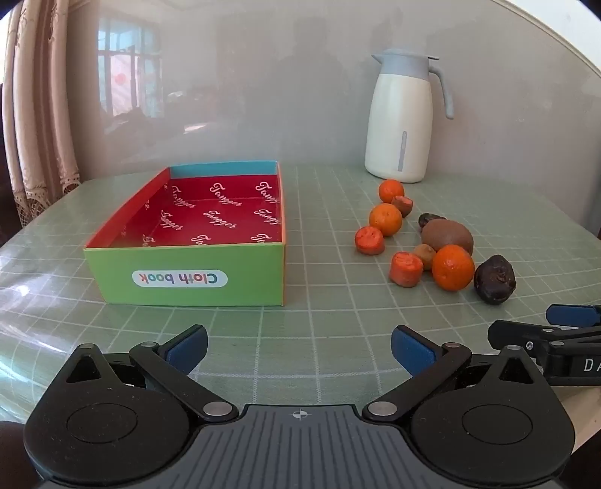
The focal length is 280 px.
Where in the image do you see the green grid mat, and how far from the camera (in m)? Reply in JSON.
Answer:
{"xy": [319, 320], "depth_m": 0.206}

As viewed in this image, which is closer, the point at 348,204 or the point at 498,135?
the point at 348,204

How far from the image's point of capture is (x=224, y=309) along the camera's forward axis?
8.31 inches

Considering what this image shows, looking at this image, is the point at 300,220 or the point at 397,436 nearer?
the point at 397,436

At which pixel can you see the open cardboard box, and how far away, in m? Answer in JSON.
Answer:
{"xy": [188, 277], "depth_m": 0.194}

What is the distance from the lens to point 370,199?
42.0 cm

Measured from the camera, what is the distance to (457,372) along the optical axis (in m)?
0.074

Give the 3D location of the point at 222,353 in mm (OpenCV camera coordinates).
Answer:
(-52, 62, 175)

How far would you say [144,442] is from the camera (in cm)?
4.2

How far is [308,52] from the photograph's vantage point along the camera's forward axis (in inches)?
18.48

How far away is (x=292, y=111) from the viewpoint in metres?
0.541

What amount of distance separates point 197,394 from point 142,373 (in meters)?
0.026

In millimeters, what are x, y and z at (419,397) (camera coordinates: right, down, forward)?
(31, 35, 62)

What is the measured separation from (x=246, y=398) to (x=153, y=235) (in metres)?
0.240

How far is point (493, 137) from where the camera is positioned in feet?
1.794

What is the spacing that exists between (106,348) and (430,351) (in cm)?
20.7

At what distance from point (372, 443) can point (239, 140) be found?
0.621 meters

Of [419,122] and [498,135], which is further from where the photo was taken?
[498,135]

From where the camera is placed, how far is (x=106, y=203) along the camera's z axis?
39.7cm
